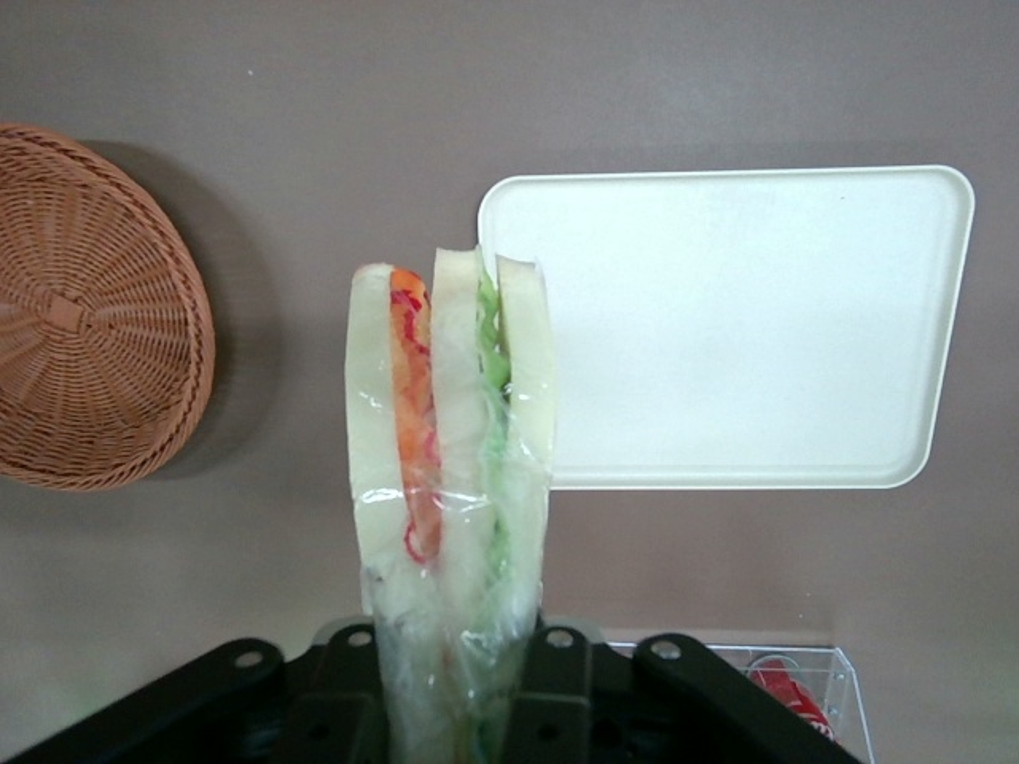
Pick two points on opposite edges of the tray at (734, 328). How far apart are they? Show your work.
Physical span ≈ 26.6 cm
Edge pixels: (725, 172), (733, 489)
Apparent span = √((733 - 725)² + (489 - 172)²) = 317 px
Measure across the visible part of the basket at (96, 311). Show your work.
Physical span ≈ 26.1 cm
Edge pixels: (108, 161), (108, 486)
Apparent span = 486 - 161 = 325 px
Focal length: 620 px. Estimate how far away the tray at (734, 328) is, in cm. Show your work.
Depth = focal length · physical span / apparent span = 620 · 26.6 / 317 = 52.0 cm
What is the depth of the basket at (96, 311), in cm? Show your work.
Depth = focal length · physical span / apparent span = 620 · 26.1 / 325 = 49.8 cm
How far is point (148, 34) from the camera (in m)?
0.47
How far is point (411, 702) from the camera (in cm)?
12.0
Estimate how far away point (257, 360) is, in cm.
53.5
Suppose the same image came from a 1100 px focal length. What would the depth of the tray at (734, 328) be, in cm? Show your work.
Depth = focal length · physical span / apparent span = 1100 · 26.6 / 317 = 92.3 cm
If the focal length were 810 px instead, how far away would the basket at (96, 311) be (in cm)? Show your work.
Depth = focal length · physical span / apparent span = 810 · 26.1 / 325 = 65.0 cm
